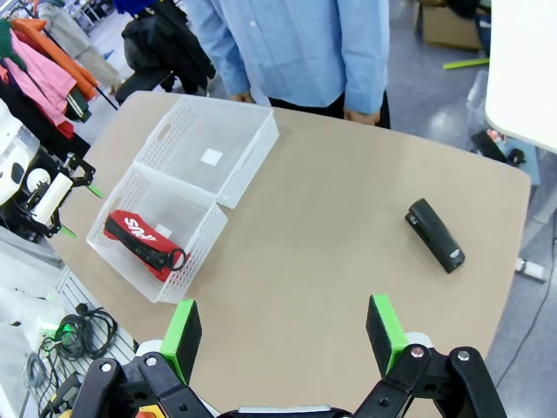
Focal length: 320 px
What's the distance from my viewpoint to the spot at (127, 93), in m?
Roughly 2.042 metres from the viewpoint.
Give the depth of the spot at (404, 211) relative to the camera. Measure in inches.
The camera is 19.7 inches from the spot at (404, 211).
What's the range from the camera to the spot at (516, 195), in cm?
43.5 centimetres from the camera.
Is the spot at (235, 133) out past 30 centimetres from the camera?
yes
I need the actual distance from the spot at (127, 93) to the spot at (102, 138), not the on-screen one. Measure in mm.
About 1365 millimetres apart.
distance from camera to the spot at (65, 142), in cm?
Roughly 167.9 centimetres from the viewpoint.
